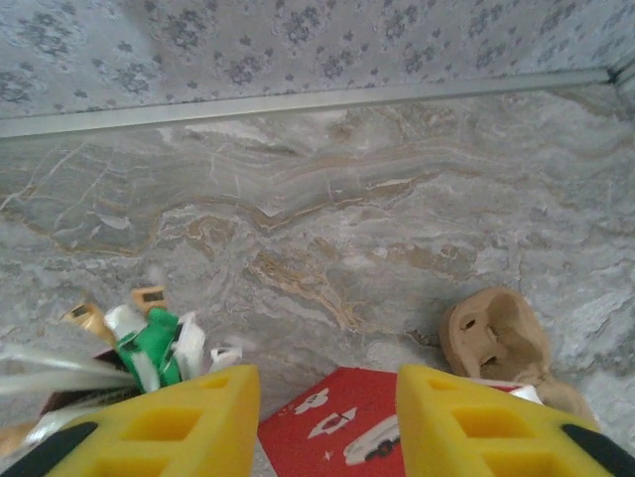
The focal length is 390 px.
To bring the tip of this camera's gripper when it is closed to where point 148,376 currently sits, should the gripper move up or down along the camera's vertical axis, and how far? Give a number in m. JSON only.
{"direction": "down", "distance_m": 0.030}

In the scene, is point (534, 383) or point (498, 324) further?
point (498, 324)

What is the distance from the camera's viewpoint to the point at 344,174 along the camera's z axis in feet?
1.57

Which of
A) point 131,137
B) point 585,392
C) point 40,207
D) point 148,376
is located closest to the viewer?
point 148,376

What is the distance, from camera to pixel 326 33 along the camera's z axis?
42.1 centimetres

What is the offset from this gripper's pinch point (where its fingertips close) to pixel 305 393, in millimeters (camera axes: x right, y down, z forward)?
(-19, 120, 300)

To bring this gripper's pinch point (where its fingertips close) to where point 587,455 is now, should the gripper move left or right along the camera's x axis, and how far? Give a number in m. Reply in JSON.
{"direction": "right", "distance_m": 0.036}

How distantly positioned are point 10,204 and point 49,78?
131mm

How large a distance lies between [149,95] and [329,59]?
214 mm

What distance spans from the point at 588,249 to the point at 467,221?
19.0cm

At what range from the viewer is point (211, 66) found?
0.42 m

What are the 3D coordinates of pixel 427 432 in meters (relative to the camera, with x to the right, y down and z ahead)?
(0.018, 0.034, 0.067)

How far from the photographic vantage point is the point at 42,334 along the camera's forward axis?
358mm

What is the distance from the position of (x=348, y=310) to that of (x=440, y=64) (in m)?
0.36

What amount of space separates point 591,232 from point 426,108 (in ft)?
0.96

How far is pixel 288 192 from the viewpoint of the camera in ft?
1.49

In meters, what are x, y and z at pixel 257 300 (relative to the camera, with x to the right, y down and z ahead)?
(-0.069, 0.065, 0.413)

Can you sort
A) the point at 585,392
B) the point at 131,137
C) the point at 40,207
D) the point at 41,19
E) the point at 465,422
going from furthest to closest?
the point at 585,392 → the point at 131,137 → the point at 40,207 → the point at 41,19 → the point at 465,422

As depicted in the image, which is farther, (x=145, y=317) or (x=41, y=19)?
(x=41, y=19)

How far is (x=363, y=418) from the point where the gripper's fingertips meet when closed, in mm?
183

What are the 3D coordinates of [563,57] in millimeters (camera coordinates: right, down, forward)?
(377, -285, 603)

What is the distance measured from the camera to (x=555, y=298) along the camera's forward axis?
0.50m

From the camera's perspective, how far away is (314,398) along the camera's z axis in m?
0.36

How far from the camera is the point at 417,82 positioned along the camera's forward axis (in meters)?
0.55

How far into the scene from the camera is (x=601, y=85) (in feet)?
2.08

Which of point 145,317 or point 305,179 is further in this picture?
point 305,179

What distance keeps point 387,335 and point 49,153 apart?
411 mm
